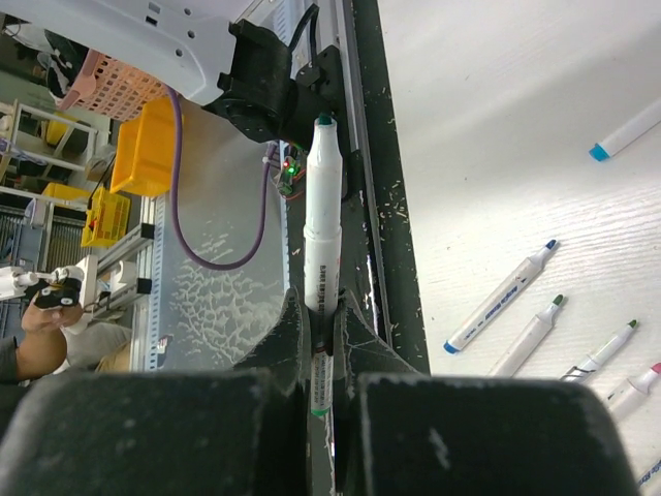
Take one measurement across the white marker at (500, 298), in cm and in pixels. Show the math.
Physical size ≈ 10.8 cm
Opposite edges: (448, 351), (555, 244)
Size in pixels = sqrt((555 - 448)^2 + (351 - 244)^2) = 151 px
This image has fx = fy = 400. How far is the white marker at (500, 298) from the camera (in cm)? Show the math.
Depth = focal length * physical size / size in pixels = 400 * 10.8 / 151 = 28.6 cm
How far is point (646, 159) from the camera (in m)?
0.247
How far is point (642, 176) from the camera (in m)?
0.247
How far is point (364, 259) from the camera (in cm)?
39.1
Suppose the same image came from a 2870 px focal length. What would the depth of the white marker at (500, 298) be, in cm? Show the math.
Depth = focal length * physical size / size in pixels = 2870 * 10.8 / 151 = 205.3 cm
